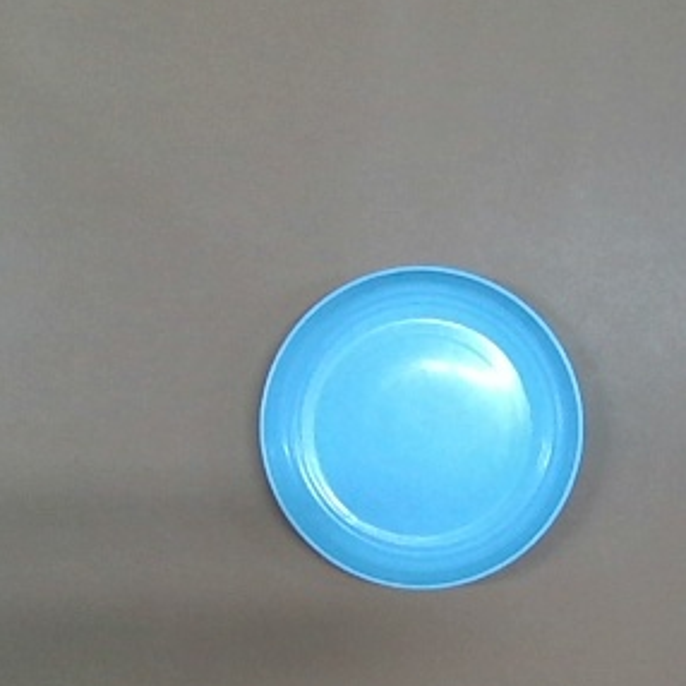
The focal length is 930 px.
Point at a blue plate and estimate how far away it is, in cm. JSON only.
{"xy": [423, 430], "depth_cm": 58.6}
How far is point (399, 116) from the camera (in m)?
0.578
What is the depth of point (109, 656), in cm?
60.2
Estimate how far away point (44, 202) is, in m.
0.580
